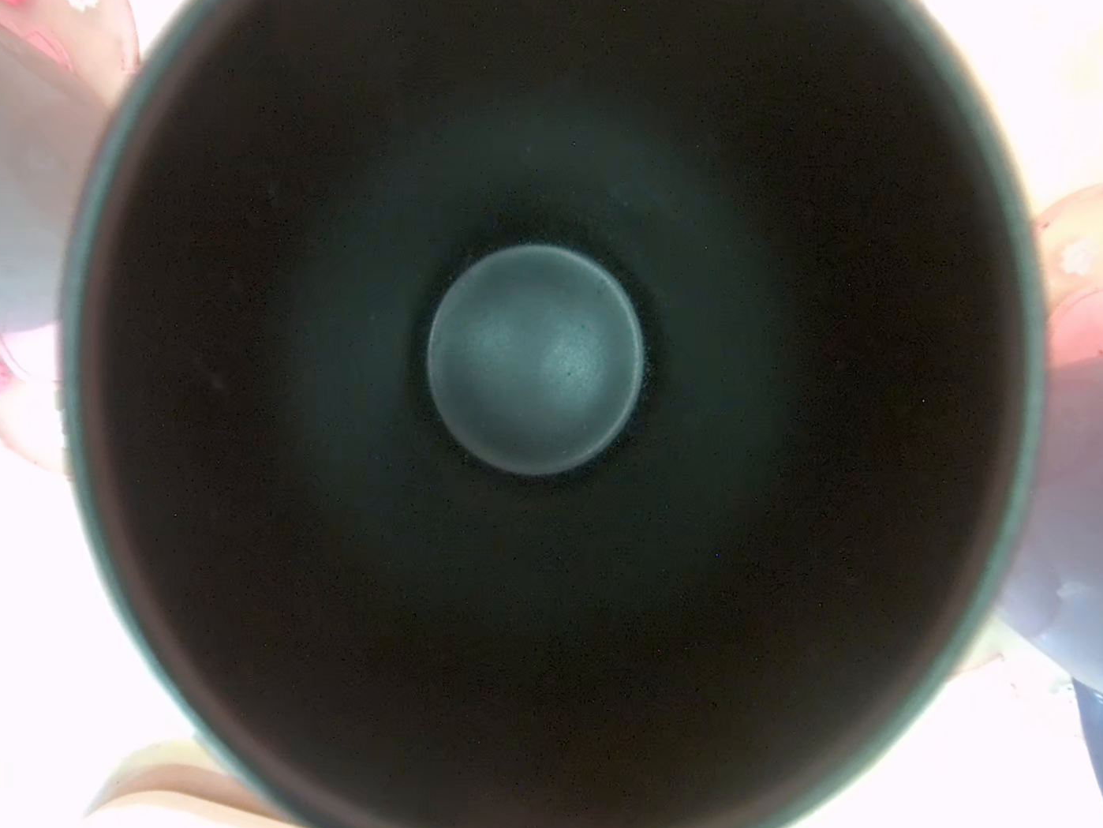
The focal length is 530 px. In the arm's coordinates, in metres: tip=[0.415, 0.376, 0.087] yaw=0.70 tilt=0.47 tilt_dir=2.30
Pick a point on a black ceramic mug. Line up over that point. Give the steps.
Black ceramic mug: pixel (557, 370)
Where the gripper would land: (526, 588)
Offset right in the image ~ 0.007 m
Offset up in the image ~ 0.062 m
Image right, in the arm's axes = (cos(yaw), sin(yaw)) = (cos(0.70), sin(0.70)) = (0.765, 0.644)
Image up, in the arm's axes = (-sin(yaw), cos(yaw)) = (-0.644, 0.765)
Move = offset right * image right + offset up * image up = 0.007 * (0.765, 0.644) + 0.062 * (-0.644, 0.765) = (-0.035, 0.052) m
New position = tip + move = (0.415, 0.376) + (-0.035, 0.052) = (0.380, 0.428) m
Length of the move = sqrt((-0.035)**2 + 0.052**2) = 0.063 m
Lined up before moving (within 0.02 m)? 0.063 >= 0.02, so no
